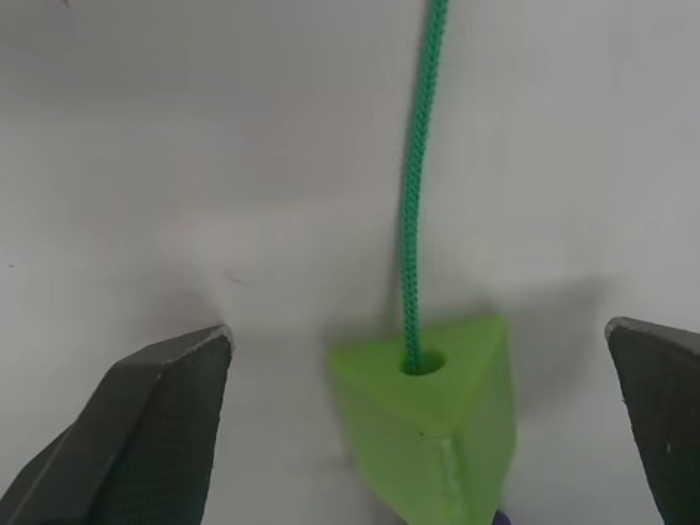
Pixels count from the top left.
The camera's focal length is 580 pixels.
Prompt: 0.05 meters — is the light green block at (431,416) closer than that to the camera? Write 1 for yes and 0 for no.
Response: 0

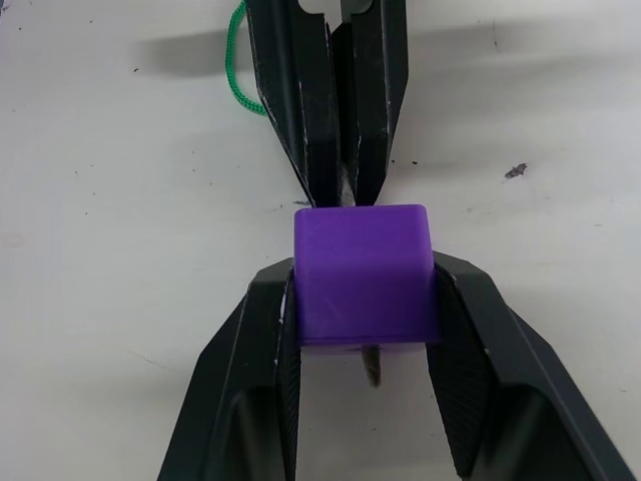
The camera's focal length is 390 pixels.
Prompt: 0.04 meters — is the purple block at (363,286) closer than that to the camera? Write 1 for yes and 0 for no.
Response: 0

